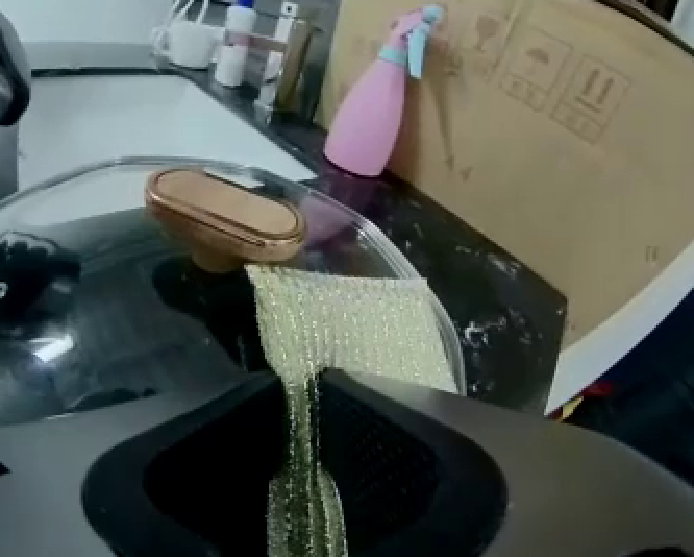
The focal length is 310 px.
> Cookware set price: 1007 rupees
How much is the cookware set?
The cookware set costs 1007 rupees.
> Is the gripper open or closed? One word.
Closed
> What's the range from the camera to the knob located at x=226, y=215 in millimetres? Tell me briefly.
Estimated at 118 mm.
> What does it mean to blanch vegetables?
Boil briefly, then chill in ice water
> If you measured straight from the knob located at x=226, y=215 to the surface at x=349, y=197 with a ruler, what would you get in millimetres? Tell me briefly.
It comes to 225 mm.
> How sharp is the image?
Somewhat soft and blurry
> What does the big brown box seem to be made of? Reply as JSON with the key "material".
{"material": "cardboard"}
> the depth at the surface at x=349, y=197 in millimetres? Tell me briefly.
Somewhere near 328 mm.
